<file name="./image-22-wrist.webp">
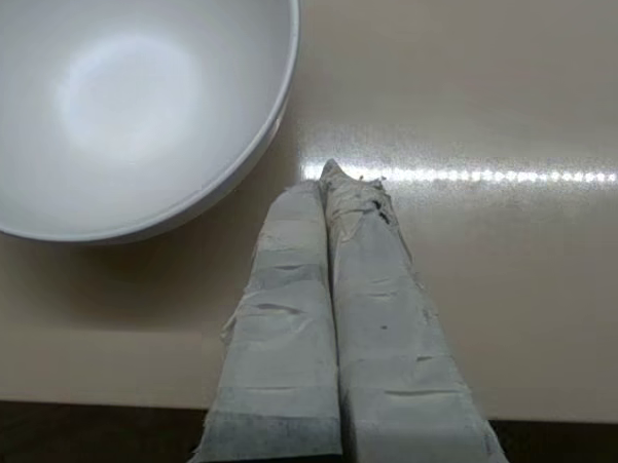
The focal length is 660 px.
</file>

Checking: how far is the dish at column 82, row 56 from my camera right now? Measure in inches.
Looks like 8.7 inches.
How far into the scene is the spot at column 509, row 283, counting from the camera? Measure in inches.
Approximately 8.8 inches.
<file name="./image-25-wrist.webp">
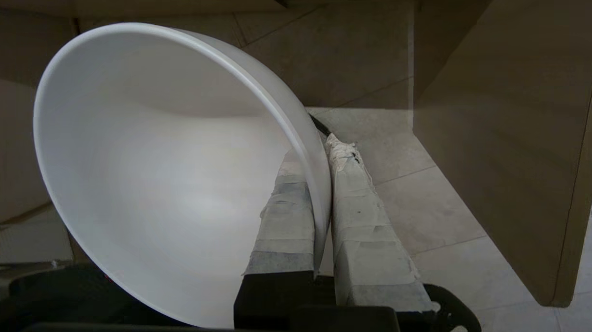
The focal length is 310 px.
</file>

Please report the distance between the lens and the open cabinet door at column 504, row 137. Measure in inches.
Roughly 14.8 inches.
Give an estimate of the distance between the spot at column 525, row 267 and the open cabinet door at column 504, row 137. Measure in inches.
6.0 inches
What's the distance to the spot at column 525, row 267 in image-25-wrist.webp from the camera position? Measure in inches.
Maybe 13.3 inches.
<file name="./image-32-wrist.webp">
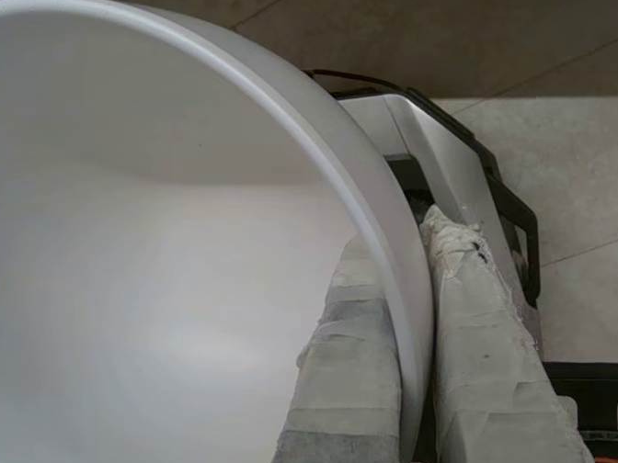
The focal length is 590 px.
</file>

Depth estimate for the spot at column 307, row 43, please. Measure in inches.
Around 46.2 inches.
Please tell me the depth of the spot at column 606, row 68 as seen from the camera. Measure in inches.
Close to 39.1 inches.
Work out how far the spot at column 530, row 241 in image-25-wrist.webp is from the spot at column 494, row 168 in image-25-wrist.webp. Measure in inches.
About 4.4 inches apart.
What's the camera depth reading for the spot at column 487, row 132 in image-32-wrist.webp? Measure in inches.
Estimated at 43.1 inches.
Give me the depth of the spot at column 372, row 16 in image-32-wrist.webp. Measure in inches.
Roughly 43.9 inches.
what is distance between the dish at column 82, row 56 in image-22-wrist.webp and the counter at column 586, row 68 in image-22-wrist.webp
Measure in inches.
About 6.9 inches apart.
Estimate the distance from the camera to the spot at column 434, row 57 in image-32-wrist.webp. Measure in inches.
About 43.1 inches.
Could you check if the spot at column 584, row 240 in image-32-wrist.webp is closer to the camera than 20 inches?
No
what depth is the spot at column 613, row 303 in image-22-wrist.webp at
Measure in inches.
8.7 inches from the camera.
